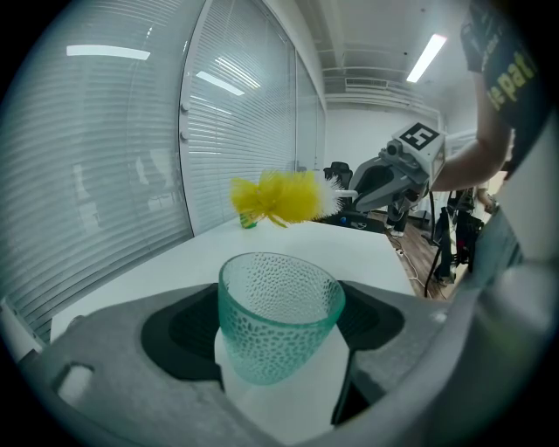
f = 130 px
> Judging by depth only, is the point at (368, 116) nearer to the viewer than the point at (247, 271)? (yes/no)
no
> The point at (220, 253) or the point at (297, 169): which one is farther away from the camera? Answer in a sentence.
When the point at (220, 253) and the point at (297, 169) are compared by camera distance, the farther is the point at (297, 169).
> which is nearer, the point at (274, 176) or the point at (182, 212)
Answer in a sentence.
Of the point at (274, 176) and the point at (182, 212), the shallower in depth is the point at (274, 176).
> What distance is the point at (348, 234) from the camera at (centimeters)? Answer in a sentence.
In this image, the depth of the point at (348, 234) is roughly 44.4 cm.
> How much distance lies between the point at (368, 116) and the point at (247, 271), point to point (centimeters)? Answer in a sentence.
Between the point at (368, 116) and the point at (247, 271), the distance is 390.0 cm.
